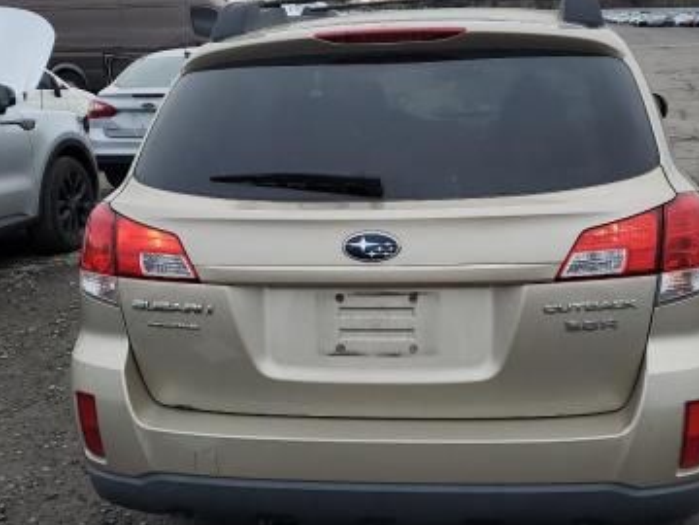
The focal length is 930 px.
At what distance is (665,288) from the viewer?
7.82 ft

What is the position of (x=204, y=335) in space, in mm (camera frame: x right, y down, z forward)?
(-385, 196, 2533)

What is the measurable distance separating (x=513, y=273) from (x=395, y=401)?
467mm

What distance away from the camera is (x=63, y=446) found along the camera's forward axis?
4.13m

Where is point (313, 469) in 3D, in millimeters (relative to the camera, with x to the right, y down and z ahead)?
(-95, 555, 2495)

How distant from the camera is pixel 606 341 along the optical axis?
2.36m

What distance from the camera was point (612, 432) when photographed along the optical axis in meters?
2.37

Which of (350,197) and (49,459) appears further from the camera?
(49,459)

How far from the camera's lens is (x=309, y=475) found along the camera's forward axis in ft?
8.21

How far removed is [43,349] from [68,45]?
46.8 ft

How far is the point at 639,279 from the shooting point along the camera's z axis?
2.36 metres

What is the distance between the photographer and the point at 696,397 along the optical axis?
2.38 metres

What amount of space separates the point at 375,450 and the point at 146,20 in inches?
668

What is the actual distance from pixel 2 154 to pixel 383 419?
510cm

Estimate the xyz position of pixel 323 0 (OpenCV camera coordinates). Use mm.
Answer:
(-117, -1216, 4444)

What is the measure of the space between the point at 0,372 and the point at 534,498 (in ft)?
11.7

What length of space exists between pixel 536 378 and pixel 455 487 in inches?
14.1

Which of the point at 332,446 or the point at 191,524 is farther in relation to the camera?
the point at 191,524

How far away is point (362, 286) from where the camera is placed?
241 centimetres

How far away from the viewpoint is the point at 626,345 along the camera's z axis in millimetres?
2370

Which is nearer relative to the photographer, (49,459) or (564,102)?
(564,102)
